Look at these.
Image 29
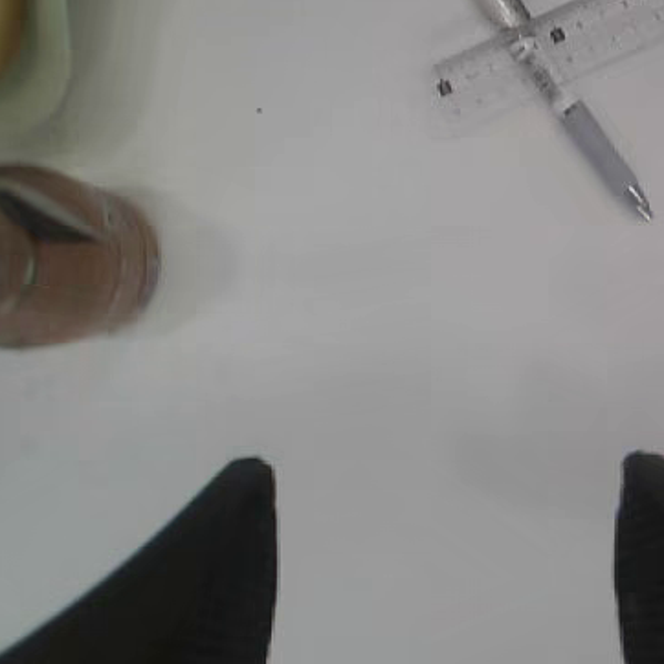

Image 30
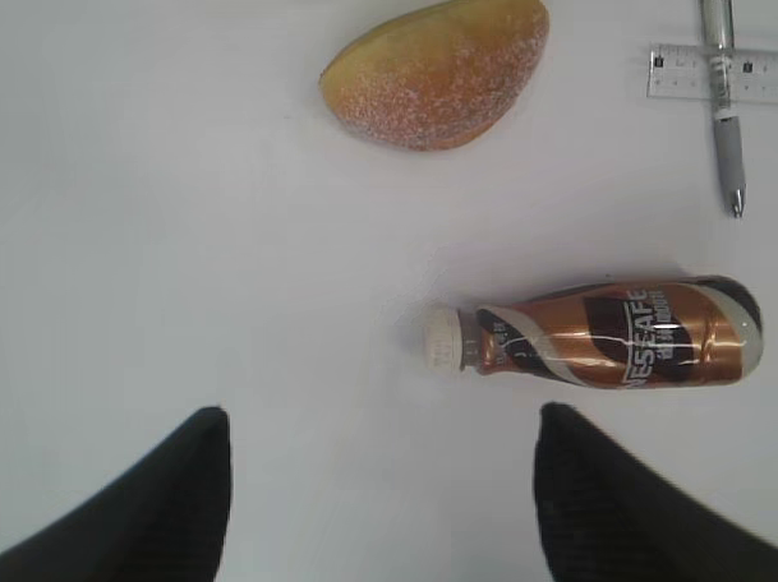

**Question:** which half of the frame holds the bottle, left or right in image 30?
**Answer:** Right.

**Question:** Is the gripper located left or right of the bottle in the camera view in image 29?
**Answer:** Right.

